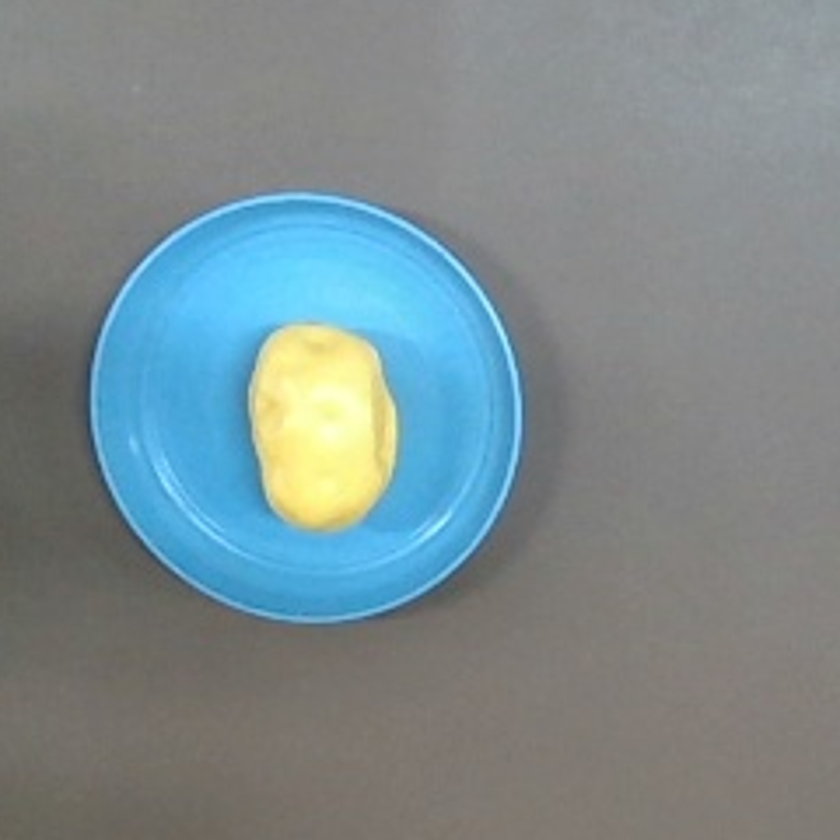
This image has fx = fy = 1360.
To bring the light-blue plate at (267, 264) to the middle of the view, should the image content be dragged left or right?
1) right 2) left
1
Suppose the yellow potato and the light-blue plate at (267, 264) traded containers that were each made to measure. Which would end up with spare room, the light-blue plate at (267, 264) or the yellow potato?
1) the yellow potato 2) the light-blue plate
1
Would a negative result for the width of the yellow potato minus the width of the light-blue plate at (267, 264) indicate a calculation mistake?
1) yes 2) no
2
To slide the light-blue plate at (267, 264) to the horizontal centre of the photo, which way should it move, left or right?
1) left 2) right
2
